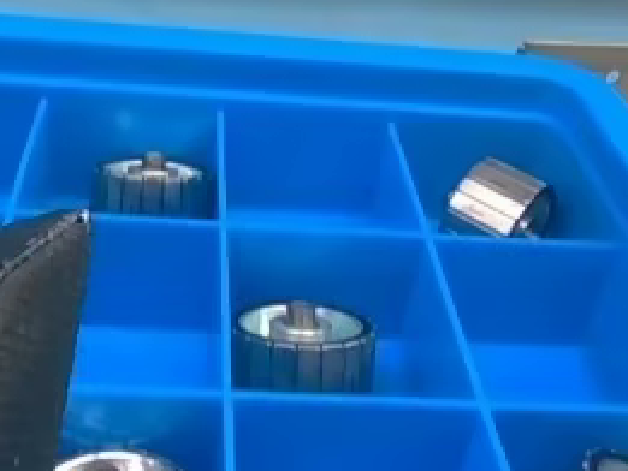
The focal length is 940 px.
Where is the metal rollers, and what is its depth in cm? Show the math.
Location: (304, 342)
Opposite edges: (234, 346), (374, 346)
Size in pixels = 374 - 234 = 140 px
True size ≈ 3.2 cm
Depth = focal length · true size / size in pixels = 940 · 3.2 / 140 = 21.5 cm
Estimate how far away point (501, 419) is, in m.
0.19
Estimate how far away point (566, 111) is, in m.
0.28
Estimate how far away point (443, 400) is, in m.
0.19
